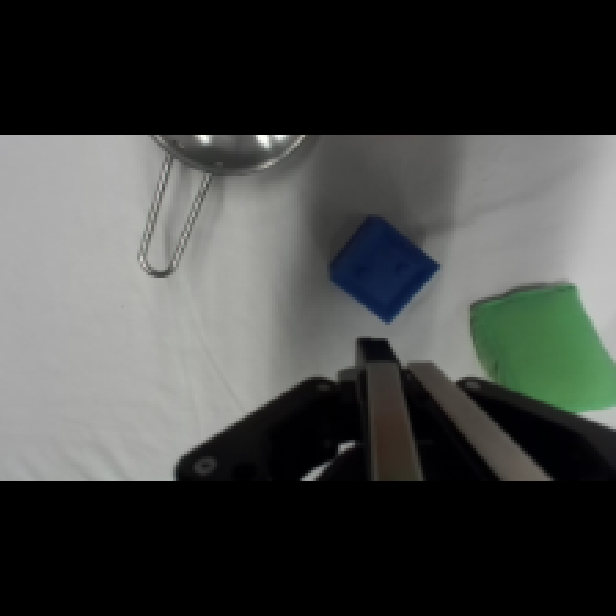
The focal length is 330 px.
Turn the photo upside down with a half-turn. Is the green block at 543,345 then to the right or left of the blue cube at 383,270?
left
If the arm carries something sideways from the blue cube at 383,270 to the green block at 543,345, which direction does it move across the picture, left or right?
right
